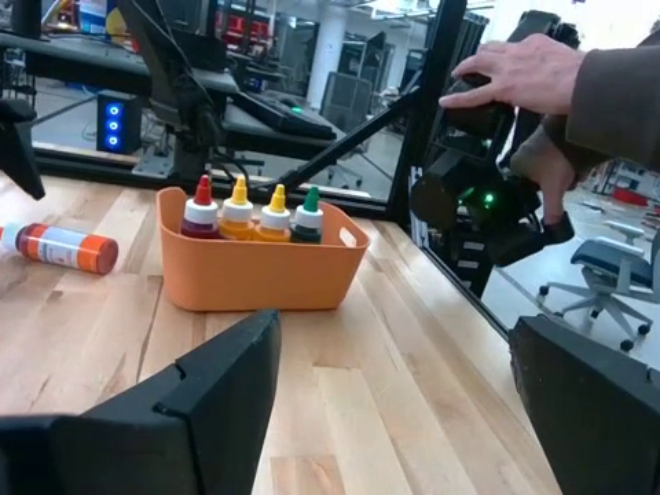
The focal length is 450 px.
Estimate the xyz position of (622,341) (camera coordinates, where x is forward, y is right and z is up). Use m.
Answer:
(1.991, 1.377, -0.444)

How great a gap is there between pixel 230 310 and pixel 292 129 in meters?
0.501

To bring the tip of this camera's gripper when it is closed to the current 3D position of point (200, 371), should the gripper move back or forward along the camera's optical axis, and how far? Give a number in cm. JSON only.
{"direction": "back", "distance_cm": 3.7}

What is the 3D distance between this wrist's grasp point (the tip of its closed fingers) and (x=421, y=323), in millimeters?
398

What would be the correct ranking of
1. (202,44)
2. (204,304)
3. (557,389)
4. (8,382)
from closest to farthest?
(557,389), (8,382), (204,304), (202,44)

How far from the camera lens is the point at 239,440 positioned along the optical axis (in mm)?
78

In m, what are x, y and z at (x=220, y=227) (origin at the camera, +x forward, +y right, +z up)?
(0.444, -0.106, 0.019)

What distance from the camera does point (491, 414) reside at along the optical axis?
38.1 cm

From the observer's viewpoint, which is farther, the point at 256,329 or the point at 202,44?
the point at 202,44

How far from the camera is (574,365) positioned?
0.077 metres

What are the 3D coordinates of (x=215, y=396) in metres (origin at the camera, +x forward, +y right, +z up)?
(0.067, -0.017, -0.022)

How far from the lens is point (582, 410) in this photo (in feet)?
0.246

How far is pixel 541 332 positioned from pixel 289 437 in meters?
0.268

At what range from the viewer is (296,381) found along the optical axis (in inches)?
14.74

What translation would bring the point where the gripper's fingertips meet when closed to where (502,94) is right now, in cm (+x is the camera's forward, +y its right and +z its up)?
(25.9, 12.9, 15.0)

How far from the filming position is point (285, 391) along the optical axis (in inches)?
14.23

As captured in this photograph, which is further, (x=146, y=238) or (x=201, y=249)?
(x=146, y=238)

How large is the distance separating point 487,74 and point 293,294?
276 millimetres

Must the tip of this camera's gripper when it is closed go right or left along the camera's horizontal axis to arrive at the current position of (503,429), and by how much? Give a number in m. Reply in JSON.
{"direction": "right", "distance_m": 0.131}

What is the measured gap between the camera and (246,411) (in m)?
0.080

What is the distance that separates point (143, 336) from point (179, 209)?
14.7 cm

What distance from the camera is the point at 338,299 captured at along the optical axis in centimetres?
47.5

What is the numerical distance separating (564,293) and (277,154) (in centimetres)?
205.5

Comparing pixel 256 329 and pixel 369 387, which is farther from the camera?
pixel 369 387

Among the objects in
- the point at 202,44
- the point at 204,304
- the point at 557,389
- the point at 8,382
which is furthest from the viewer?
the point at 202,44

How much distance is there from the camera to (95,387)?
333 millimetres

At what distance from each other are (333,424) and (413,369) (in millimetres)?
112
